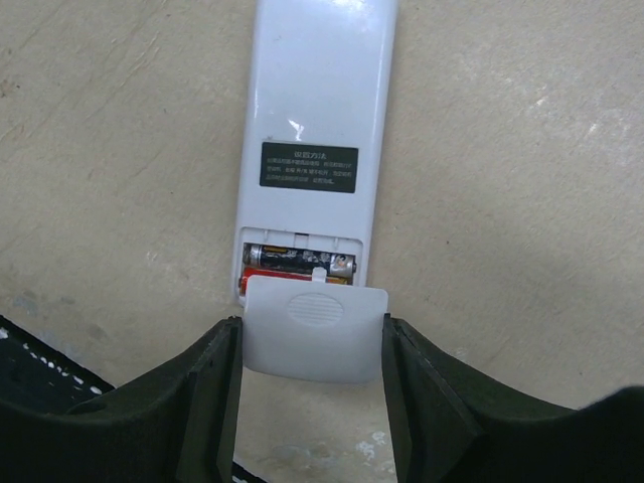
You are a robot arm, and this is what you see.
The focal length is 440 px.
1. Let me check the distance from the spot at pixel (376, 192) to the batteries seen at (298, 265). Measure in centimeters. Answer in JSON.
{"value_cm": 4}
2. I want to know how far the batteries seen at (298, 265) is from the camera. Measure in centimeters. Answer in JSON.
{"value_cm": 17}
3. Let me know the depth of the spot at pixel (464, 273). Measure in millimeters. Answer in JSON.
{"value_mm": 182}
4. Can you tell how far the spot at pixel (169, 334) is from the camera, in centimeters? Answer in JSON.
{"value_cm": 20}
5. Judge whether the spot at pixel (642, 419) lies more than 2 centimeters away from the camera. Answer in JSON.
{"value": true}
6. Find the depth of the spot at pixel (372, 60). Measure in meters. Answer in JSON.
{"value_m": 0.16}
